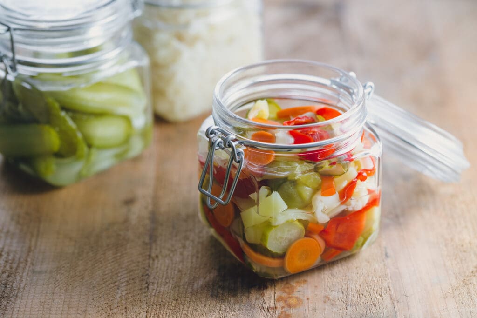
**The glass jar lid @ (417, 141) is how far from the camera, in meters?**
about 0.549m

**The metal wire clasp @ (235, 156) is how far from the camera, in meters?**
about 0.492m

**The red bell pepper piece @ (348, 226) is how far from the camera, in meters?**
about 0.521m

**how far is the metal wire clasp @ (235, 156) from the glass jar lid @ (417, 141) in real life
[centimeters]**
about 12.4cm

